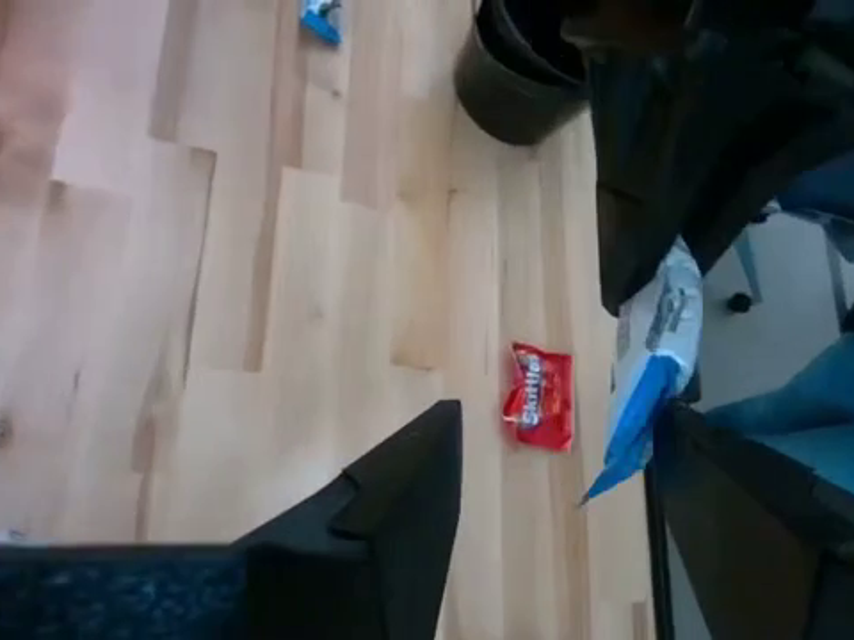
After a 200 mm push forward along its pointing axis, is the end effector still shy of the red packet near (541, 397)? Yes or no?
Answer:
yes
